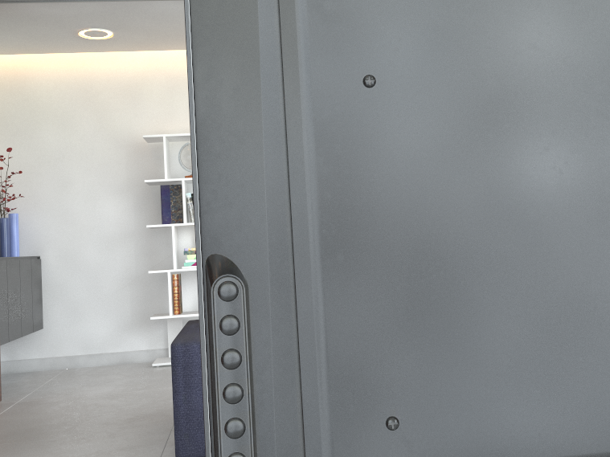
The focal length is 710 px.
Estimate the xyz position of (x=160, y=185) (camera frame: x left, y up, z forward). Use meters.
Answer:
(1.16, 0.34, 5.73)

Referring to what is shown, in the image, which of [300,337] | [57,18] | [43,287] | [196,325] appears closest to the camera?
[300,337]

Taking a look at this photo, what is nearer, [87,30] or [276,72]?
[276,72]

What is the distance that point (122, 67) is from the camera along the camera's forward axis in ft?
19.5

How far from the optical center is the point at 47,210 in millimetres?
5867

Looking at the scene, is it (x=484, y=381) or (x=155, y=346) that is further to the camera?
(x=155, y=346)

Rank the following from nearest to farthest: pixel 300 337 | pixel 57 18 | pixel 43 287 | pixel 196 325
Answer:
1. pixel 300 337
2. pixel 196 325
3. pixel 57 18
4. pixel 43 287

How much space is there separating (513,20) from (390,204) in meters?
0.15

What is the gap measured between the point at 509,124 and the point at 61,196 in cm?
583

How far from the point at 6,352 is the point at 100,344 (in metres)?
0.73

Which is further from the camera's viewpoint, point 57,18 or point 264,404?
point 57,18

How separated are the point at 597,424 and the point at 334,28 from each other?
0.30 meters

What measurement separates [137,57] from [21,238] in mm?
1758

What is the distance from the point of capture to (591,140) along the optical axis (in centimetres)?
46

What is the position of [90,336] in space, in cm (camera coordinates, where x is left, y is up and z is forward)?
(173, -87, 587)

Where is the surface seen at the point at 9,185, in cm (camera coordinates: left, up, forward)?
(240, 36, 585)

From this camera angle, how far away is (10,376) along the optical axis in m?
5.66

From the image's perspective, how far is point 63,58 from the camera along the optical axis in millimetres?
5916

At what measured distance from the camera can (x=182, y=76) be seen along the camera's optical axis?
599 cm

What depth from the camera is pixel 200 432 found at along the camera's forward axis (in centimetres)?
297

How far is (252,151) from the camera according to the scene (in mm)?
451

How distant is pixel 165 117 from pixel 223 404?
18.8 ft

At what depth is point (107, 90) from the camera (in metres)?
5.94
